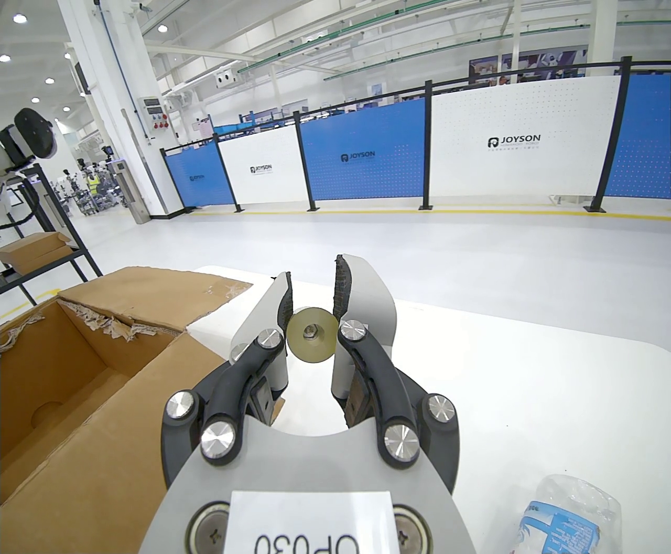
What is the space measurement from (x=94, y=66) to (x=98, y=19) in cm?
60.6

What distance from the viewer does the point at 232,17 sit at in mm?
3918

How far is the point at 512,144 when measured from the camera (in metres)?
2.043

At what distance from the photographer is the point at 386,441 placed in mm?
57

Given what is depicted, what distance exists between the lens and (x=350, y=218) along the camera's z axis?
9.209ft

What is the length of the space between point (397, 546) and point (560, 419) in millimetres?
343

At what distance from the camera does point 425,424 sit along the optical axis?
0.065m

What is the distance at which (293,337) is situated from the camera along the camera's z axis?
0.376ft

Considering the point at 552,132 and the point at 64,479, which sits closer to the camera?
the point at 64,479

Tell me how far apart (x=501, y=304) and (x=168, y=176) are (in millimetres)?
4721

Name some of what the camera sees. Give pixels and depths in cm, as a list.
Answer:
- small yellowish disc (310, 341): 11.6 cm

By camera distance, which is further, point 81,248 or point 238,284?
point 81,248

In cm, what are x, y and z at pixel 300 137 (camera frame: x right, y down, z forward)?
(-25.7, -152.0, 284.3)

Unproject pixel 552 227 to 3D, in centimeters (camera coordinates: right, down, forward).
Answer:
(179.6, -33.4, 183.5)

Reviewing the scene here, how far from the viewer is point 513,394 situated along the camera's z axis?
0.947 feet

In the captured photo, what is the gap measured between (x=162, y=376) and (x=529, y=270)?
1.884m

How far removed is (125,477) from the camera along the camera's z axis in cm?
16.3

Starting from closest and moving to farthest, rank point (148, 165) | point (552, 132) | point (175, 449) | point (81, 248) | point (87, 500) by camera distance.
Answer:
point (175, 449)
point (87, 500)
point (81, 248)
point (552, 132)
point (148, 165)
